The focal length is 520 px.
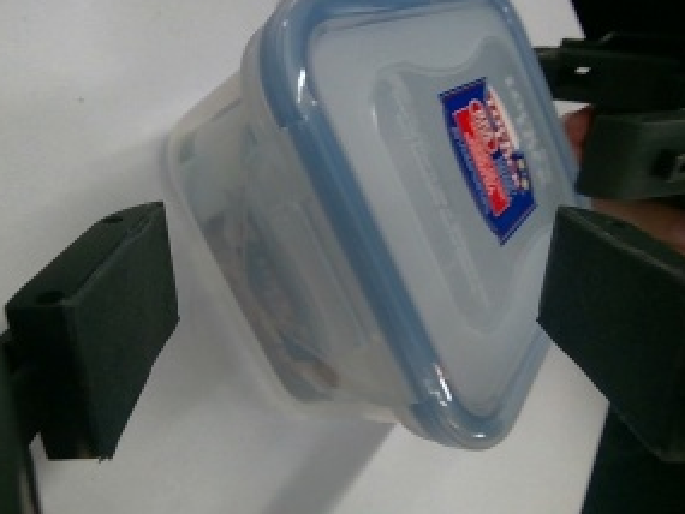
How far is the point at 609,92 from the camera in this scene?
20.7 cm

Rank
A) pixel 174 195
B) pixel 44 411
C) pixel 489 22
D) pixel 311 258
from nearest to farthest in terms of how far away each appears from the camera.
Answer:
pixel 44 411, pixel 311 258, pixel 174 195, pixel 489 22

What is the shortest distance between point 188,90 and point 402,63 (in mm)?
56

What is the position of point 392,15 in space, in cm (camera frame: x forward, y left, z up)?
(10.6, -1.0, 4.9)

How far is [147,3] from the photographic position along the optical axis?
12.4 centimetres

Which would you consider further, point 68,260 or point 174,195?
point 174,195

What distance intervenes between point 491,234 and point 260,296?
52 millimetres

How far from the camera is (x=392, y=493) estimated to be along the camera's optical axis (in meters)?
0.149

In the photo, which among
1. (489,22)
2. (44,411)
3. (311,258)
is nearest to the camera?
(44,411)

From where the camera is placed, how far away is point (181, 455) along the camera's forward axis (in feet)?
0.347

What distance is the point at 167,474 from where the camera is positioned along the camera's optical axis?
10.3cm

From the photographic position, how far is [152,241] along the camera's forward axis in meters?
0.090

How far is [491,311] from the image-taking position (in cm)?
10.9

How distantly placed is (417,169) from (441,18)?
0.154 ft

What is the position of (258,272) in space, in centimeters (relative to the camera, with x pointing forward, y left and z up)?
(10.9, 1.8, -0.3)

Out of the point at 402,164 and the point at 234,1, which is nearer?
the point at 402,164

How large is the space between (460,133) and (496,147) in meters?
0.017

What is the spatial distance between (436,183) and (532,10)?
1.041ft

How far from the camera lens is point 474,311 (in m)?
0.103

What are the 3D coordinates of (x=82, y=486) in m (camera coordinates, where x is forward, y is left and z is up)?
(0.091, 0.046, -0.041)

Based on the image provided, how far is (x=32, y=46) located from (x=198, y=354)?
0.072m

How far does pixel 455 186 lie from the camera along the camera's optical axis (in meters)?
0.109

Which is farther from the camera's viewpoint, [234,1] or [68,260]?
[234,1]
